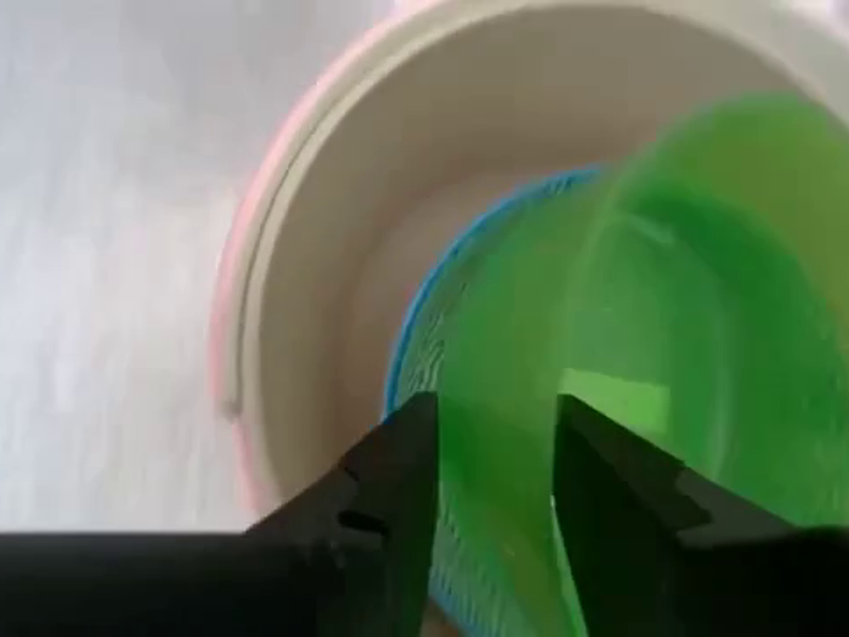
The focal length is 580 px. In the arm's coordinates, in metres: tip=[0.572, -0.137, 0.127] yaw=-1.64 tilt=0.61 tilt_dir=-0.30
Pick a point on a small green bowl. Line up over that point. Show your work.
Small green bowl: pixel (715, 321)
Going straight down, the gripper lands at: (411, 436)
Error right in the image ≈ 0.066 m
Error up in the image ≈ 0.027 m
Image right, in the arm's axes = (cos(yaw), sin(yaw)) = (cos(-1.64), sin(-1.64)) = (-0.069, -0.998)
Image up, in the arm's axes = (-sin(yaw), cos(yaw)) = (0.998, -0.069)
Move = error right × image right + error up × image up = 0.066 × (-0.069, -0.998) + 0.027 × (0.998, -0.069) = (0.022, -0.068) m
Goal = tip + move = (0.572, -0.137) + (0.022, -0.068) = (0.594, -0.205) m
Distance to move = √(0.022² + (-0.068)²) = 0.071 m
Lined up before moving (within 0.02 m)? 0.071 ≥ 0.02, so no
